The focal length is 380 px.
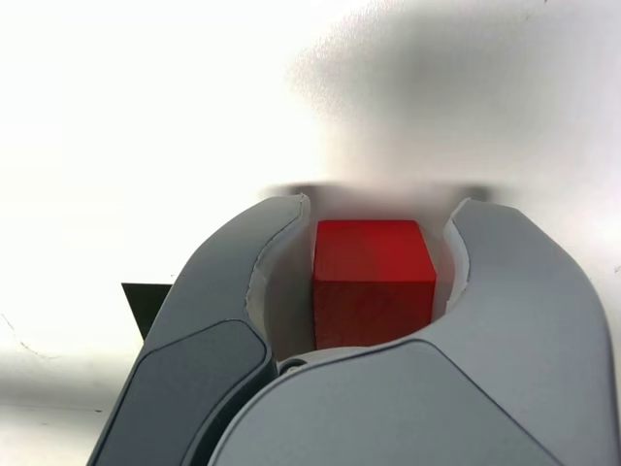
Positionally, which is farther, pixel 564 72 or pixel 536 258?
pixel 564 72

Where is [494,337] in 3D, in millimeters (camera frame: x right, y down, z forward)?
(31, 17, 62)

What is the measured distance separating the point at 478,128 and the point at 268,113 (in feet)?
0.242

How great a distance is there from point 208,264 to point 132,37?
0.088m

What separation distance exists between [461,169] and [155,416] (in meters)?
0.124

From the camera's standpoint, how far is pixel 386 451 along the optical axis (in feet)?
0.161

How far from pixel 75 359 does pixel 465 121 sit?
0.242 m

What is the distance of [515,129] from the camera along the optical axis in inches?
5.08

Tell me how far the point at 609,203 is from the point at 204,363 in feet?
0.501

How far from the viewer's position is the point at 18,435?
0.278m

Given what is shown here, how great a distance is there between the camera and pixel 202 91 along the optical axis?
0.438ft

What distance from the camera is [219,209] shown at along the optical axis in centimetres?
15.8

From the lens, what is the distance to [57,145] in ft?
0.494

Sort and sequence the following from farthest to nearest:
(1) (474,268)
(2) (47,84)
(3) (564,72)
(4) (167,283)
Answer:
(4) (167,283) > (2) (47,84) > (3) (564,72) > (1) (474,268)

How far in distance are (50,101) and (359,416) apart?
0.156m

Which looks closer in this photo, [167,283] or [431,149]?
[431,149]

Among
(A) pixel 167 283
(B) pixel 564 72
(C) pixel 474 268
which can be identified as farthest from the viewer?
(A) pixel 167 283

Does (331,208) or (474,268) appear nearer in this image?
(474,268)

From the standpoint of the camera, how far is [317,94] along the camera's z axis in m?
0.130

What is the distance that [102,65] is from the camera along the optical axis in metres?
0.132

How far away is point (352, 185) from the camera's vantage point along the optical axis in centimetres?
14.6

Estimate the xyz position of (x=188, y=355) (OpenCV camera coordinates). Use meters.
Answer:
(-0.022, 0.023, 0.071)

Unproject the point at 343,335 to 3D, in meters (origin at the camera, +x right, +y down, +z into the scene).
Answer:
(0.012, 0.034, 0.128)
